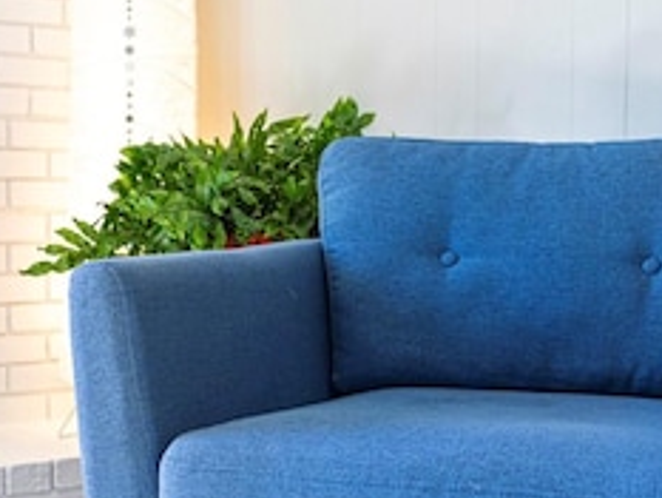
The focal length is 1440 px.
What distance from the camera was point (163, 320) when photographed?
1.67 meters

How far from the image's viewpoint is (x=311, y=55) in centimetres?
304

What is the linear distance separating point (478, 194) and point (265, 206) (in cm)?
57

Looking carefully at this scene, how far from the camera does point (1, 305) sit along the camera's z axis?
10.5 feet

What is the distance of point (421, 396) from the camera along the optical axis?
1.94 m

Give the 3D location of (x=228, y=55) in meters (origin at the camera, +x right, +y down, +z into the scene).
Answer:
(-0.23, -0.44, 3.27)

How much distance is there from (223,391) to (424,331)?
41 cm

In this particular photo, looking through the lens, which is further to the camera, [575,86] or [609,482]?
[575,86]

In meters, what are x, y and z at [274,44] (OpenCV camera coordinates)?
(-0.12, -0.44, 3.14)

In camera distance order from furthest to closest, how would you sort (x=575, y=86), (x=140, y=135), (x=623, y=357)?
(x=140, y=135), (x=575, y=86), (x=623, y=357)

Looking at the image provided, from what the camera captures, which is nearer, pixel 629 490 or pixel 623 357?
pixel 629 490

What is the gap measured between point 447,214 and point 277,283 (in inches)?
11.8

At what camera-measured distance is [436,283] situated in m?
2.08

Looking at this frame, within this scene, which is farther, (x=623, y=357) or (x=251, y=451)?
(x=623, y=357)

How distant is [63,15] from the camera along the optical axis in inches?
130

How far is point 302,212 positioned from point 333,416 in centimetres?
93

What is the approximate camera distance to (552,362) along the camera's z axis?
6.69 feet

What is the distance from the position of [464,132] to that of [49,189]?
1050 mm

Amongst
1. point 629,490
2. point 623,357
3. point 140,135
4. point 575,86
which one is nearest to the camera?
point 629,490

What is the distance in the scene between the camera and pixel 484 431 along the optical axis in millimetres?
1574

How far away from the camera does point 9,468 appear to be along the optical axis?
2730 mm

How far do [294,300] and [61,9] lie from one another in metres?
1.57

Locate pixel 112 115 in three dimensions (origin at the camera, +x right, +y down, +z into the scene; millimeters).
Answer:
(-465, -285, 3043)
